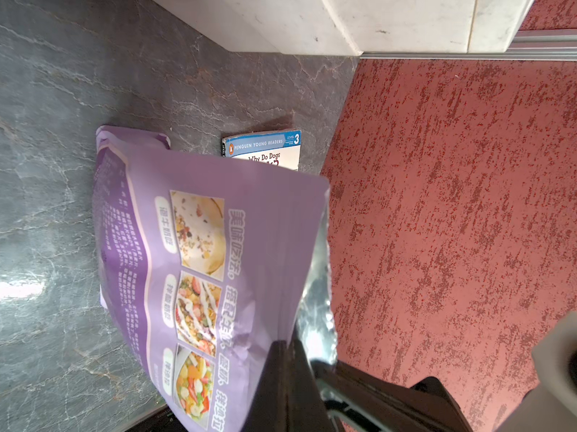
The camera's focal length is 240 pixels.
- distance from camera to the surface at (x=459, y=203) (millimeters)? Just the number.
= 487
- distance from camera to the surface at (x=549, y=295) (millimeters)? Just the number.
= 414
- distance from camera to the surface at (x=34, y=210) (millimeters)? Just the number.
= 181
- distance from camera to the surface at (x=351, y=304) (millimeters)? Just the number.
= 563
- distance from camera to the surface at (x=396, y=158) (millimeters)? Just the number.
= 553
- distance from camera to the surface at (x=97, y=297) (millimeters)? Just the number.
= 238
